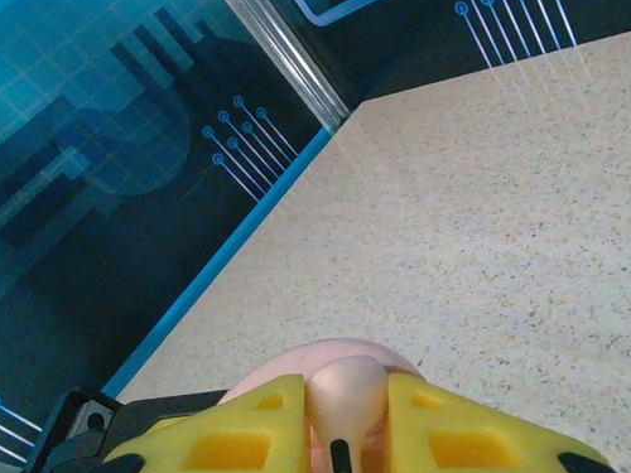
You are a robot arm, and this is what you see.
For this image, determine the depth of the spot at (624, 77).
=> 43.4 centimeters.
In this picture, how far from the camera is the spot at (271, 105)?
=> 82.5 centimeters.
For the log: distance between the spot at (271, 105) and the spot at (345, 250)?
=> 39.4 centimeters.
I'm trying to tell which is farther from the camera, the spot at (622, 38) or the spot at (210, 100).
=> The spot at (210, 100).
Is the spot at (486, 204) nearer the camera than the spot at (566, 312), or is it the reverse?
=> The spot at (566, 312).
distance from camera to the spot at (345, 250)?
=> 52.6 centimeters.
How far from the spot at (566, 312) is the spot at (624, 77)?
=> 26.4 centimeters.
